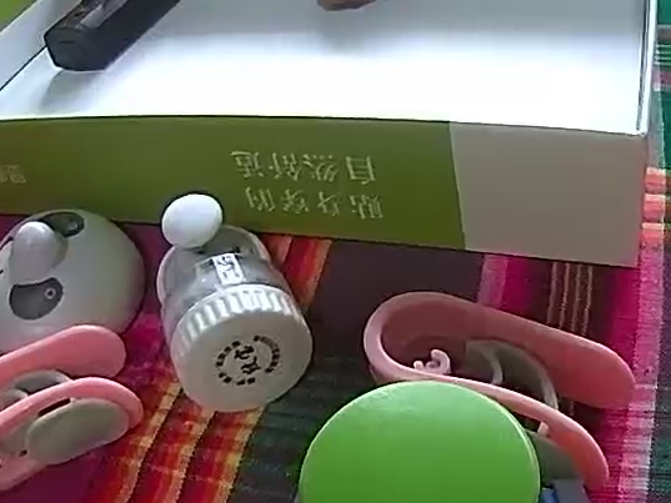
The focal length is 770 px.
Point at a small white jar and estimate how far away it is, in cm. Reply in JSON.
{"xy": [233, 323], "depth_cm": 13.6}
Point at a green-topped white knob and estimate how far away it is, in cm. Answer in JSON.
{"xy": [422, 492], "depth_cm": 10.3}
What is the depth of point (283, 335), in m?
0.142
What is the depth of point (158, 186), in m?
0.180
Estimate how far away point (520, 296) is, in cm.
16.3
